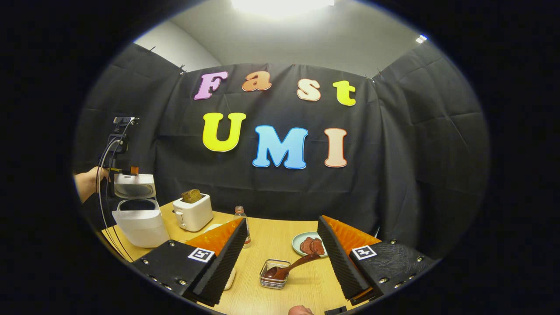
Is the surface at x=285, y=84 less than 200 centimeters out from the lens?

yes

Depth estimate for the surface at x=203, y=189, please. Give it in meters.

0.968 meters

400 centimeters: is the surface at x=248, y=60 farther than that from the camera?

no

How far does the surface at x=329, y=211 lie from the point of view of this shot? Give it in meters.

0.916 meters

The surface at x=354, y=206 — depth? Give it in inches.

35.0 inches

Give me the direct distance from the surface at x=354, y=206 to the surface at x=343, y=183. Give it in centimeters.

22.6 centimeters

